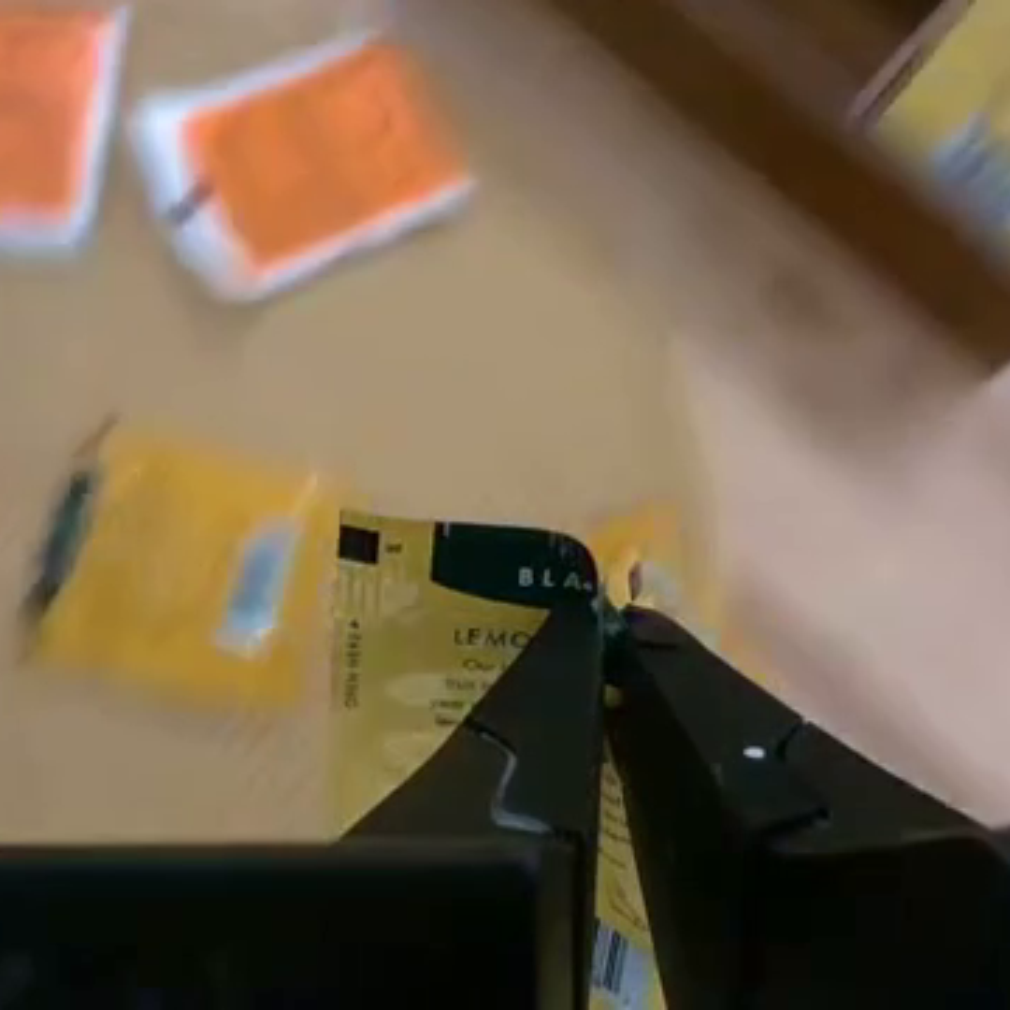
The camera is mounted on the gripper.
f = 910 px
<question>What's the minimum gripper opening that fits around the orange-red packet near (301, 158)? No need to be exact. Answer in a sentence.</question>
<answer>The orange-red packet near (301, 158) has a width of 9 cm.</answer>
